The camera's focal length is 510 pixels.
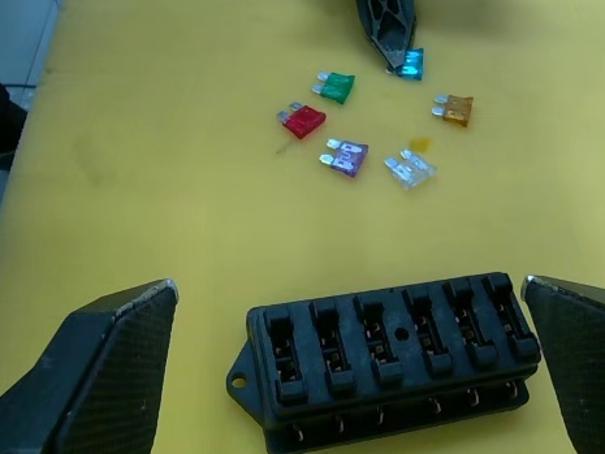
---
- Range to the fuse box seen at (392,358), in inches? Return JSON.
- {"result_in": 6.3}
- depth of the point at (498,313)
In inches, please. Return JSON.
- {"result_in": 6.9}
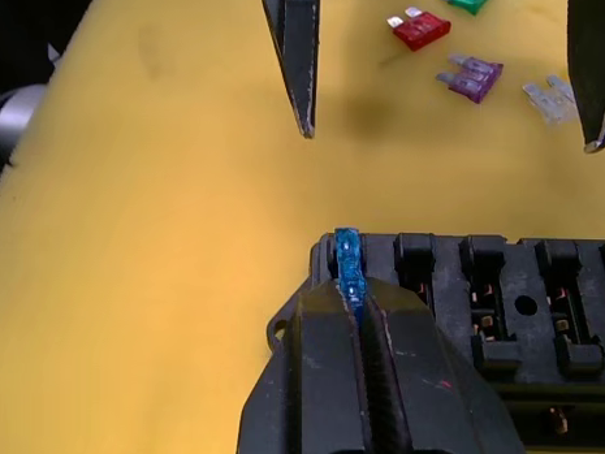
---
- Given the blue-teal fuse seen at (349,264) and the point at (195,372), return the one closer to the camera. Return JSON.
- {"result": "blue-teal fuse seen at (349,264)"}
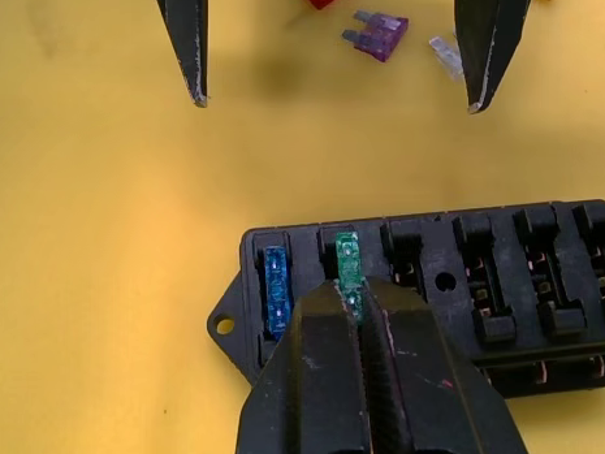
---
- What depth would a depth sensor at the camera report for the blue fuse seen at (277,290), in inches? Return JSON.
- {"result_in": 4.5}
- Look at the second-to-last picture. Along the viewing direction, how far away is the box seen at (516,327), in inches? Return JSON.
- {"result_in": 4.2}
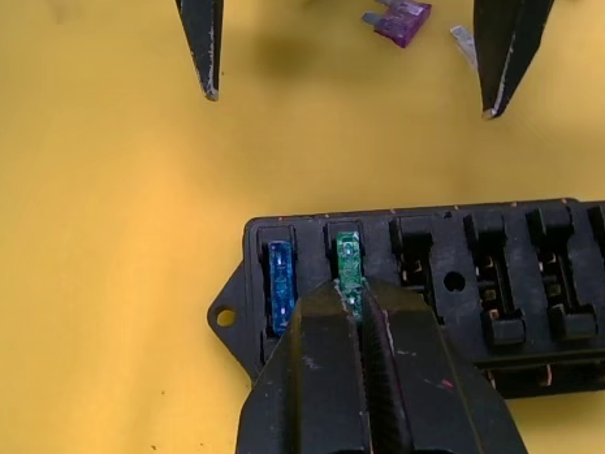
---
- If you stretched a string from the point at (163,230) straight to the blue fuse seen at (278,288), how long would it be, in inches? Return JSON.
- {"result_in": 1.8}
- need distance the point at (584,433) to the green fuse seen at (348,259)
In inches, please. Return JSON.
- {"result_in": 3.1}
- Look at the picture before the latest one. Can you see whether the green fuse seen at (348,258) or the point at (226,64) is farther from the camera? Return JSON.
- {"result": "point at (226,64)"}
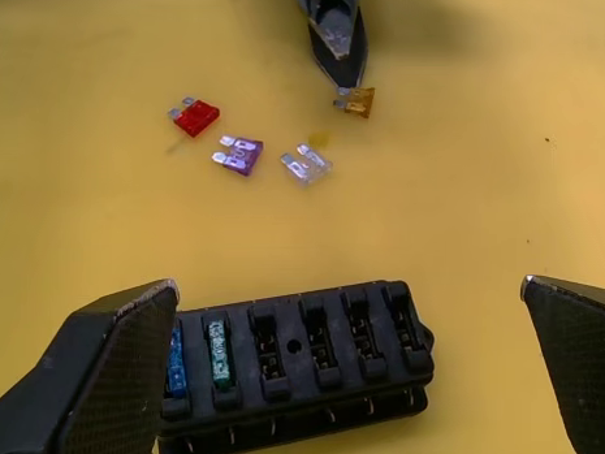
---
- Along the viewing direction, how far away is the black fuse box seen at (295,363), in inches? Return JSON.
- {"result_in": 6.3}
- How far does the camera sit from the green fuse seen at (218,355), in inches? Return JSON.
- {"result_in": 6.0}
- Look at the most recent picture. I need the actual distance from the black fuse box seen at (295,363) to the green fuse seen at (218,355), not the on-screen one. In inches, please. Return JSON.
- {"result_in": 1.0}
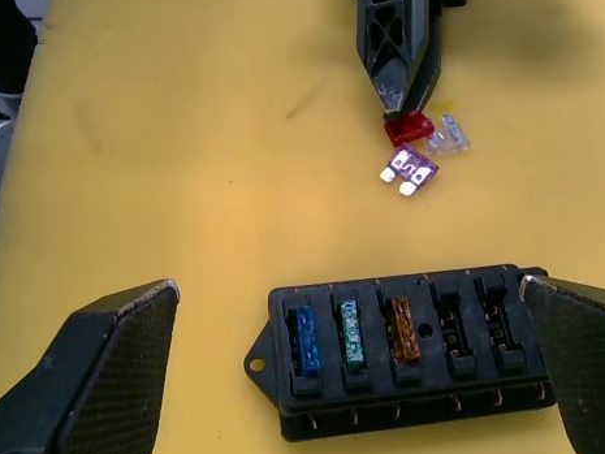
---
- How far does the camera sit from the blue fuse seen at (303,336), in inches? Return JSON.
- {"result_in": 6.0}
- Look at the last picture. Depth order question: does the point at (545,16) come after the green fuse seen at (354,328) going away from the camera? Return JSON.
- {"result": true}
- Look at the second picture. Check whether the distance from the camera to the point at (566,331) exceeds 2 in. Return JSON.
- {"result": true}
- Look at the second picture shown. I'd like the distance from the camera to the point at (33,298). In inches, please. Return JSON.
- {"result_in": 5.5}
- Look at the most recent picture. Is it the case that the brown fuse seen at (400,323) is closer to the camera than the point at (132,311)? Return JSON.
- {"result": false}
